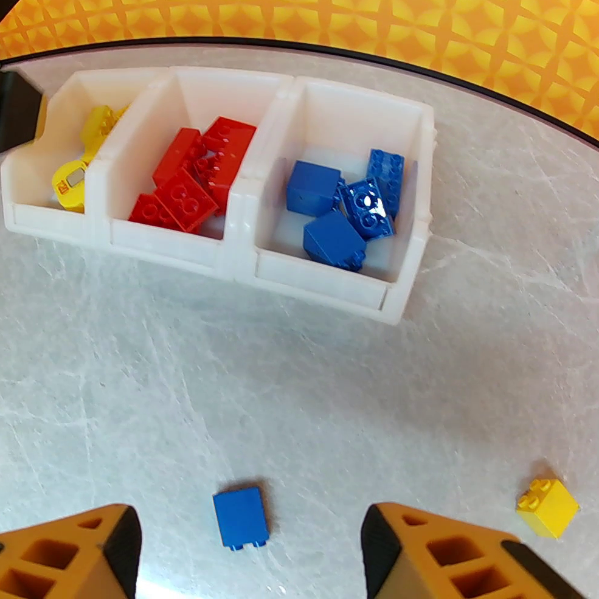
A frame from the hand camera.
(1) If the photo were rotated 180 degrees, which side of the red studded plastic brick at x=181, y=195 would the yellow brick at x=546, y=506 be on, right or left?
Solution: left
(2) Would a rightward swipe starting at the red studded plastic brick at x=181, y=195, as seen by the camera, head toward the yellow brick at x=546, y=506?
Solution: yes
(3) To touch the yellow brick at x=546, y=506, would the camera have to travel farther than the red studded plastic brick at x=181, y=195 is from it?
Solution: no
